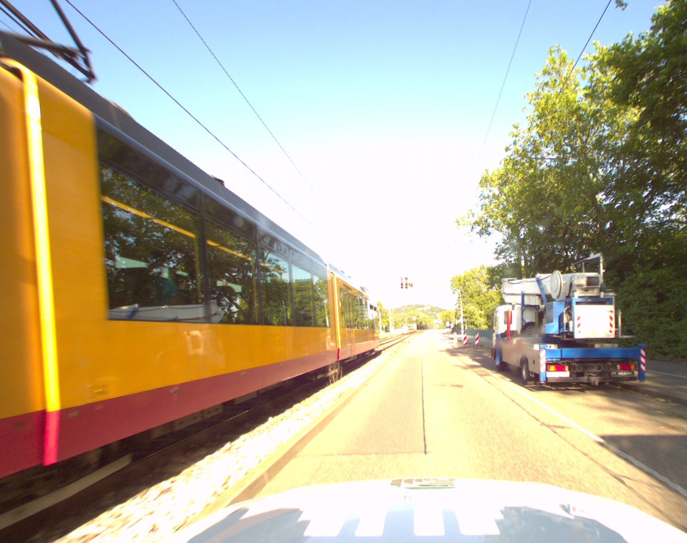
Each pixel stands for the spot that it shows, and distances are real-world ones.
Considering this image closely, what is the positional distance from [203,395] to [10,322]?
7.55ft

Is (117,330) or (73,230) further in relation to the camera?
(117,330)

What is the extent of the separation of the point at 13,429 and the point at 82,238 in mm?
1485

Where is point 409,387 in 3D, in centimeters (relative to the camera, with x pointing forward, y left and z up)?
(1013, -180, -303)

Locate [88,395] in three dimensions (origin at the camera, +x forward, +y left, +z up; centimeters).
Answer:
(343, 193, -98)

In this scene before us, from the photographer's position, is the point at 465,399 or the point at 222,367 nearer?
the point at 222,367

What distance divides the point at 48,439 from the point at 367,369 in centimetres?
1179

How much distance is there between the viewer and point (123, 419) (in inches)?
149

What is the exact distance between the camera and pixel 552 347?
9200mm

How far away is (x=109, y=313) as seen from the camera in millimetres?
3793

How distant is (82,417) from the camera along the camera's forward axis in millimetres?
3369

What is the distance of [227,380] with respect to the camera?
5.59 metres

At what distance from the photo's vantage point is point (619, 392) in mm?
8058

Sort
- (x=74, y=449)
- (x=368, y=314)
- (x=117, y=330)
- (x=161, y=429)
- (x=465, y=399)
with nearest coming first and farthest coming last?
1. (x=74, y=449)
2. (x=117, y=330)
3. (x=161, y=429)
4. (x=465, y=399)
5. (x=368, y=314)

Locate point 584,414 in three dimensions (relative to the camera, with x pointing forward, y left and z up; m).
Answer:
(6.09, -4.25, -2.45)

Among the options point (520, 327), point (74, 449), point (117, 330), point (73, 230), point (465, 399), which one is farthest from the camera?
point (520, 327)

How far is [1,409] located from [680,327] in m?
16.7

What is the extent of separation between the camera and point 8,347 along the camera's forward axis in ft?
9.93

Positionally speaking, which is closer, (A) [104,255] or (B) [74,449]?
(B) [74,449]

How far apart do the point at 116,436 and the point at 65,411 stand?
576mm

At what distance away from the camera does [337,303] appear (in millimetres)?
12901

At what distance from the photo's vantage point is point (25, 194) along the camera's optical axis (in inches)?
132

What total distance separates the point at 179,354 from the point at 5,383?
5.73ft
